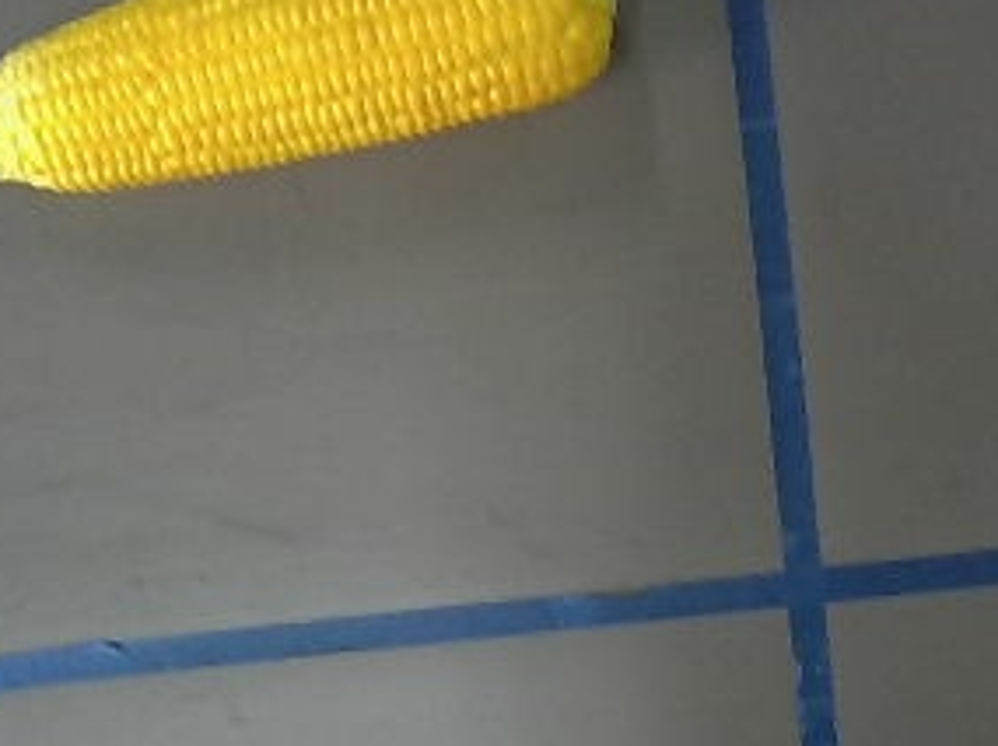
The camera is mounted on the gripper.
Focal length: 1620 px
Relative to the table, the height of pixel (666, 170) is 0.000 m.
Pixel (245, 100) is 0.042 m above the table.
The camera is 0.434 m above the table.
